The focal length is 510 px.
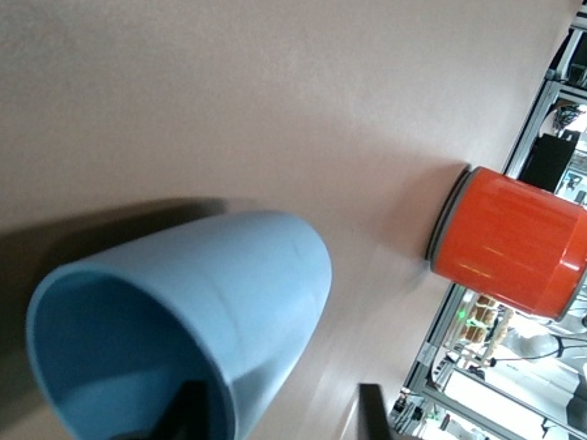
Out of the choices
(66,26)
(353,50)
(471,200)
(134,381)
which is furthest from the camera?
(471,200)

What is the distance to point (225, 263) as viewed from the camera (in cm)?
16.2

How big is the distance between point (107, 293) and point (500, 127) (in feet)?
2.756

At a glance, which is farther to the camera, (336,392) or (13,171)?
(336,392)

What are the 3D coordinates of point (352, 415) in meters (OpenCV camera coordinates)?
(0.093, 0.310, 0.786)

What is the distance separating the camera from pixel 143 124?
168mm

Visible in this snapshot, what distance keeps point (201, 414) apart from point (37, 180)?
0.082 metres

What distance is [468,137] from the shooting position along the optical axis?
2.224ft

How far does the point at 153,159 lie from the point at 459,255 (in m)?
0.612

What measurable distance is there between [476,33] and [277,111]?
0.338 meters

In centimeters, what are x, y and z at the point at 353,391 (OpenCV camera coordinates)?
(8.5, 24.2, 70.3)

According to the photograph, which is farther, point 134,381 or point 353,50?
point 353,50

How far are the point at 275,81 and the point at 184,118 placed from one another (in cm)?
5.7

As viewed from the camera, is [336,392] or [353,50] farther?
[336,392]

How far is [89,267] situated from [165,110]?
0.204 ft

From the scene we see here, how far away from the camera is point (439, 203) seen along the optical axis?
2.234 ft

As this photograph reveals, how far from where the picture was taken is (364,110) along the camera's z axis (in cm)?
32.6

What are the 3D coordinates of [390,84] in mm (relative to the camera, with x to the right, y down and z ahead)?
(67, -93, 348)

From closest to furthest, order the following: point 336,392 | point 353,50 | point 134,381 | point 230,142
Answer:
point 134,381, point 230,142, point 353,50, point 336,392

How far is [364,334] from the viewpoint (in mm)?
603

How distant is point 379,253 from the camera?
0.515m

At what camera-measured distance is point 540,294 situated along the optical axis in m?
0.673

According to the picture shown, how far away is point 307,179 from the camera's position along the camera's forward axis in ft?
0.974
